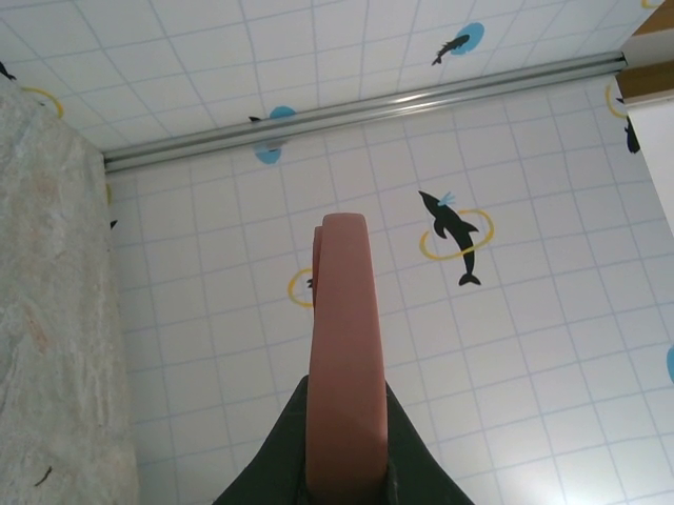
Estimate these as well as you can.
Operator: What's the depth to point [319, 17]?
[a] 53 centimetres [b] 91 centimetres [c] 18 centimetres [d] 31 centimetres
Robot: [a]
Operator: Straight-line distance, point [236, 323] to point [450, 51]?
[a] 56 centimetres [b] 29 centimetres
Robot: [a]
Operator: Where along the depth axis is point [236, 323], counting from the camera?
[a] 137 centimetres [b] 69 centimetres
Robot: [b]
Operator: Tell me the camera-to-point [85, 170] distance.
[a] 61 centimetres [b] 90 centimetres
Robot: [a]
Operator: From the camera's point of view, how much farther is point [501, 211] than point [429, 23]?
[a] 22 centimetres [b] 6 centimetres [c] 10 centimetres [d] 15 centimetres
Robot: [d]
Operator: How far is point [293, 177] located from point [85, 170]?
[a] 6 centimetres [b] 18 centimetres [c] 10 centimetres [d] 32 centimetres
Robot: [d]
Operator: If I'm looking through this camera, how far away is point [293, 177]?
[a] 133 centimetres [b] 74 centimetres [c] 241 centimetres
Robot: [b]
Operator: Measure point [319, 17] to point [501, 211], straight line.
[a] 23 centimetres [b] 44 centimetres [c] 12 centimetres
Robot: [b]
